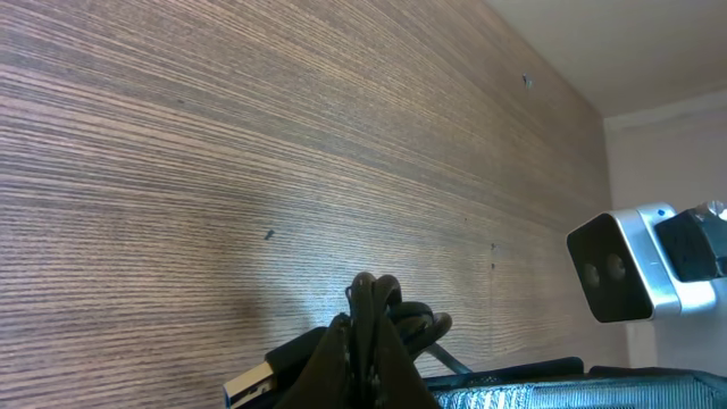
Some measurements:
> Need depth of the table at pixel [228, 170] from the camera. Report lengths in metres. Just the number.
0.192
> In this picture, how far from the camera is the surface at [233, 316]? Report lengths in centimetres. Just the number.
18.4
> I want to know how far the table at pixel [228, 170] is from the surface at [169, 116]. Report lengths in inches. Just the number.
1.5
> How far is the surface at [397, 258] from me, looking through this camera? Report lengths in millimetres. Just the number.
270
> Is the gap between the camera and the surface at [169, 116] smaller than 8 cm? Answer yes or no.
no
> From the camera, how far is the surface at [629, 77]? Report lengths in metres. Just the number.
0.574
